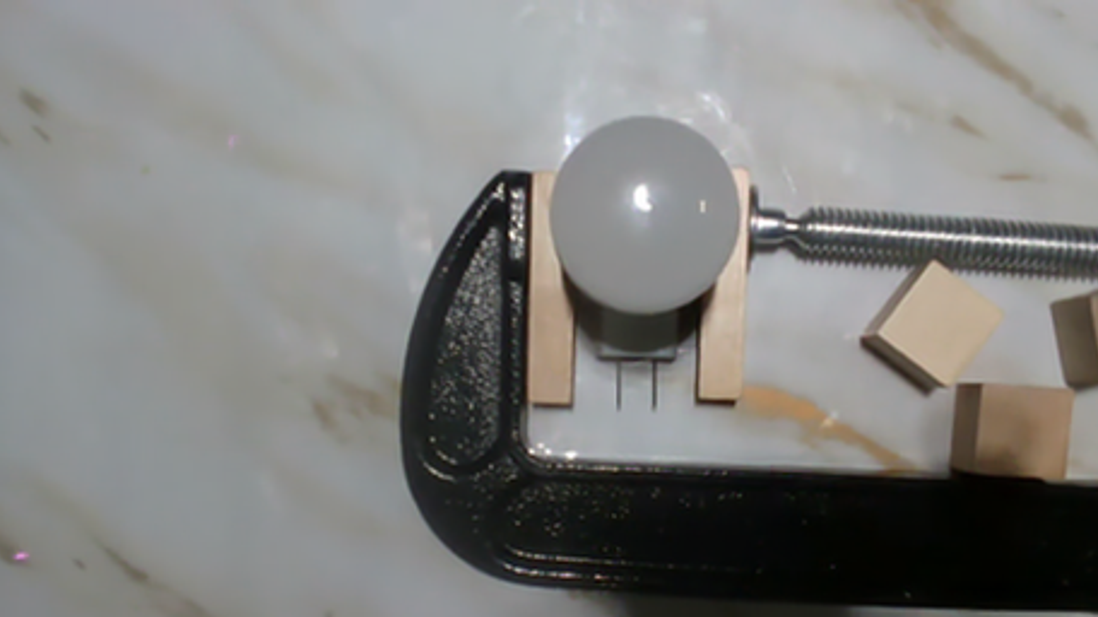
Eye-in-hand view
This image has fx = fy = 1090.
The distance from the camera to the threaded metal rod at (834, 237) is 36.3 centimeters.
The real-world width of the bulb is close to 4.8 centimeters.
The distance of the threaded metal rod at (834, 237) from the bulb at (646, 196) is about 11.3 centimeters.
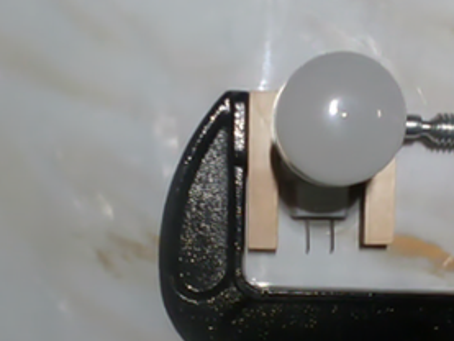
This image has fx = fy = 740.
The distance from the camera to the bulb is 26.8 centimeters.
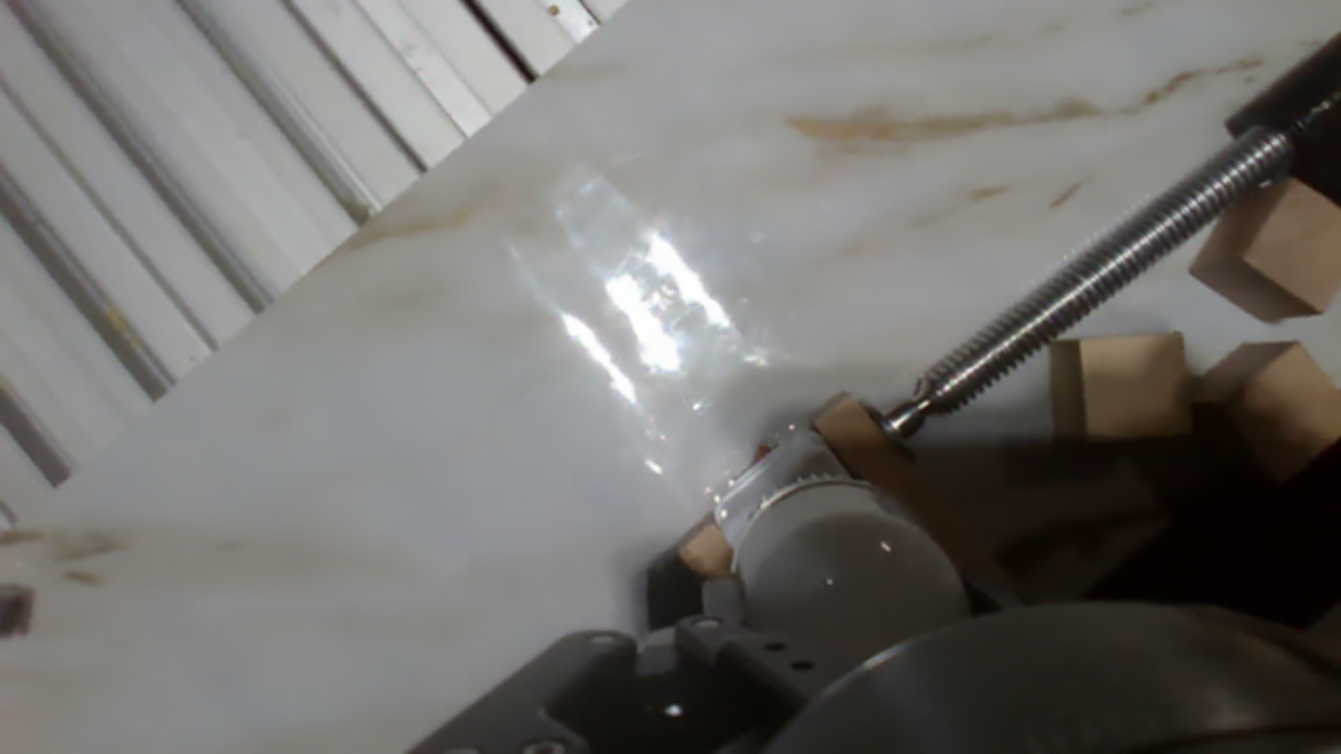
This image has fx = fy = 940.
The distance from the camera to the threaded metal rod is 28.2 centimeters.
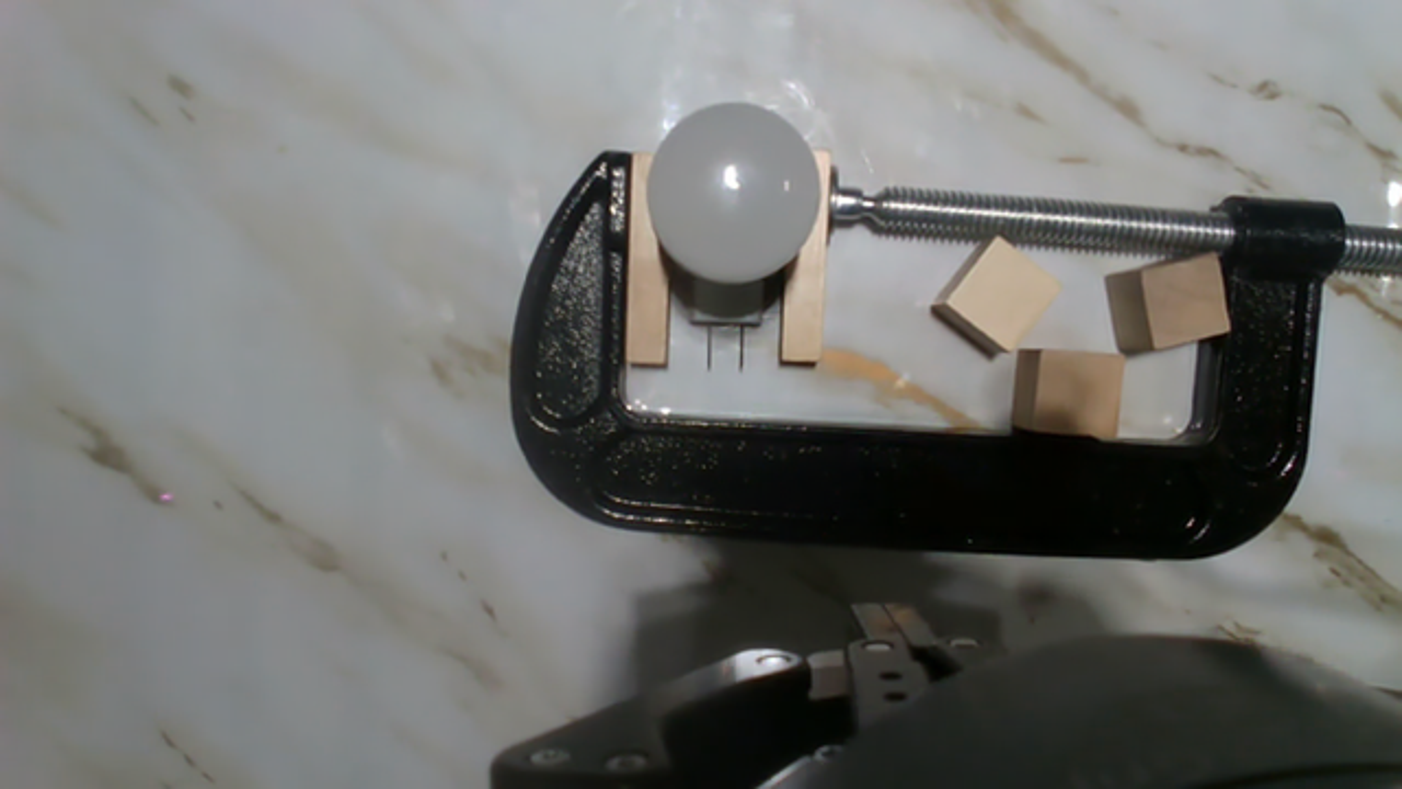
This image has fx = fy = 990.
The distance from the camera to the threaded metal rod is 36.0 centimeters.
